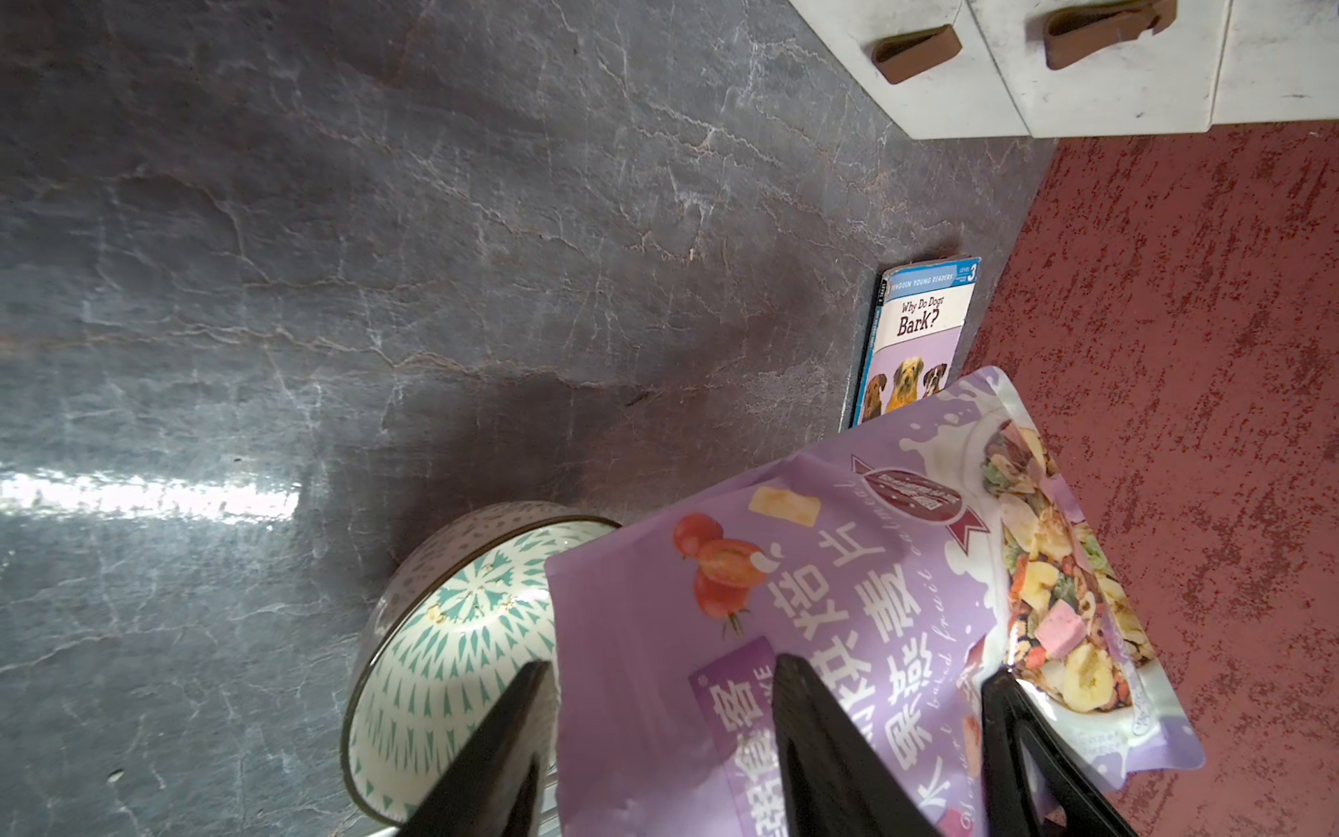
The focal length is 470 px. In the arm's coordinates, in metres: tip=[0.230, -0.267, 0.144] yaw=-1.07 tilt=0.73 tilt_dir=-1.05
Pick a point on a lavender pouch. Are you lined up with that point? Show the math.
Lavender pouch: at (833, 615)
Going straight down, the gripper lands at: (437, 435)
Gap right in the picture ≈ 0.064 m
Gap up in the picture ≈ -0.026 m
Picture right, in the arm's axes = (cos(yaw), sin(yaw)) = (cos(-1.07), sin(-1.07)) = (0.480, -0.877)
Picture up, in the arm's axes = (-sin(yaw), cos(yaw)) = (0.877, 0.480)
Move = gap right * picture right + gap up * picture up = 0.064 * (0.480, -0.877) + (-0.026) * (0.877, 0.480) = (0.008, -0.069) m
Goal = tip + move = (0.230, -0.267) + (0.008, -0.069) = (0.238, -0.336) m
Length of the move = sqrt(0.008^2 + (-0.069)^2) = 0.069 m
Lined up (within 0.02 m)? 0.069 >= 0.02, so no
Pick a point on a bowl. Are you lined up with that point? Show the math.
Bowl: at (448, 651)
Going straight down, the gripper lands at: (437, 435)
Gap right in the picture ≈ -0.018 m (measured in the arm's xy plane; from this camera angle, the point appears right of the landing spot)
Gap up in the picture ≈ -0.087 m
Picture right, in the arm's axes = (cos(yaw), sin(yaw)) = (cos(-1.07), sin(-1.07)) = (0.480, -0.877)
Picture up, in the arm's axes = (-sin(yaw), cos(yaw)) = (0.877, 0.480)
Move = gap right * picture right + gap up * picture up = -0.018 * (0.480, -0.877) + (-0.087) * (0.877, 0.480) = (-0.085, -0.026) m
Goal = tip + move = (0.230, -0.267) + (-0.085, -0.026) = (0.145, -0.293) m
Length of the move = sqrt((-0.085)^2 + (-0.026)^2) = 0.089 m
Lined up (within 0.02 m)? 0.089 >= 0.02, so no
